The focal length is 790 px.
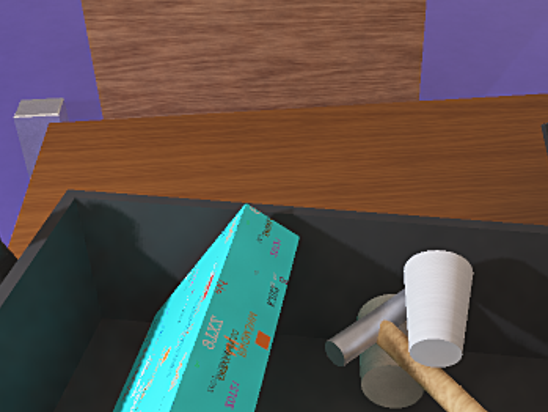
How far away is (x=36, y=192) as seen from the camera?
113.7 centimetres

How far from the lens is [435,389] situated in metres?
0.70

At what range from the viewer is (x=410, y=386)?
2.457ft

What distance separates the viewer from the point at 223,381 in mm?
597

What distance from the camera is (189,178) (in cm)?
115.2

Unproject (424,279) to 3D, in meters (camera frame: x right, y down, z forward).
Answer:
(0.138, 0.067, 0.711)

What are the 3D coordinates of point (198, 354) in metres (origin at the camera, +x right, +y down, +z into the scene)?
(-0.056, 0.113, 0.601)

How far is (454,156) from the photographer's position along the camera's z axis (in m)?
1.18

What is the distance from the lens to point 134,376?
76.2 cm

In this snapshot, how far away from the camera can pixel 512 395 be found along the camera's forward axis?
2.600ft

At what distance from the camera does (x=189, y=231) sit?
0.82 metres

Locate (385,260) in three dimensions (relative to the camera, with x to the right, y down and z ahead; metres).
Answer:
(0.113, 0.055, 0.793)
